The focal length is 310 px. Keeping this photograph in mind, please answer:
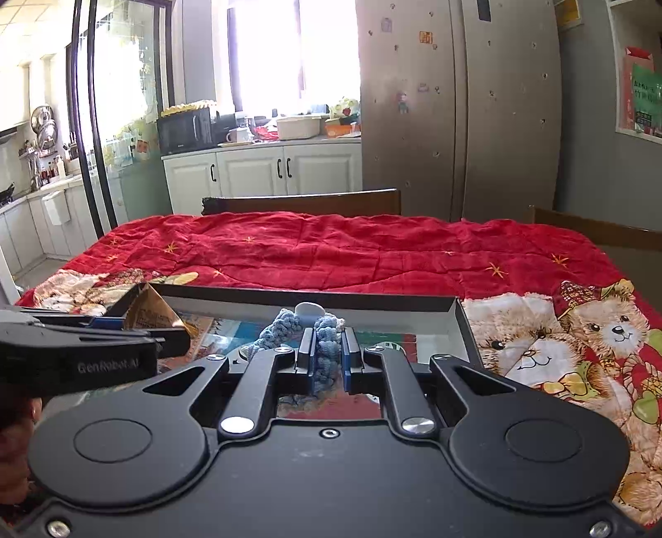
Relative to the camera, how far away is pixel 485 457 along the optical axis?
4.2 centimetres

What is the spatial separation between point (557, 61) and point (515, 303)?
1334 millimetres

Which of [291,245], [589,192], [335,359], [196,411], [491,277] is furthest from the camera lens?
[589,192]

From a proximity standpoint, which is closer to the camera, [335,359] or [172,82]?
[335,359]

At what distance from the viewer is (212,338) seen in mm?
256

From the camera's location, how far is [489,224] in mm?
464

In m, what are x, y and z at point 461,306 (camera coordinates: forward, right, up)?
(0.230, 0.106, -0.036)

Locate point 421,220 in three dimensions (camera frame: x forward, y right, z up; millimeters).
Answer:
(482, 148, 65)

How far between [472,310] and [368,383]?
0.23 meters

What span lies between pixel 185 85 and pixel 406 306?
246.7 centimetres

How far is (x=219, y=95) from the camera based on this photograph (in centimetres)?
191.8

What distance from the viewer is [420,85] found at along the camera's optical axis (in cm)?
105.8

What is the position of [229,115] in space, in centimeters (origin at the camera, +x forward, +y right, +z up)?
(184.1, -67.4, 97.7)

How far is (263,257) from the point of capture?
0.40 m

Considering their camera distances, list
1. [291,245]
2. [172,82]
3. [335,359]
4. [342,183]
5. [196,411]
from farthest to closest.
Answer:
1. [172,82]
2. [342,183]
3. [291,245]
4. [335,359]
5. [196,411]

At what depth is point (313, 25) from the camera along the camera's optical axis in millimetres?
1654

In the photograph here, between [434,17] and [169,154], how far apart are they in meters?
1.80

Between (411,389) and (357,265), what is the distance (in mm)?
306

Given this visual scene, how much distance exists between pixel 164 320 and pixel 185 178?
1963 millimetres

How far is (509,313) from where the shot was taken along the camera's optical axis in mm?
261

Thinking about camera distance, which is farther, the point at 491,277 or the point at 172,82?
the point at 172,82

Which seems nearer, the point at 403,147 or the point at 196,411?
the point at 196,411

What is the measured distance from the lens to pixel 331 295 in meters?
0.26
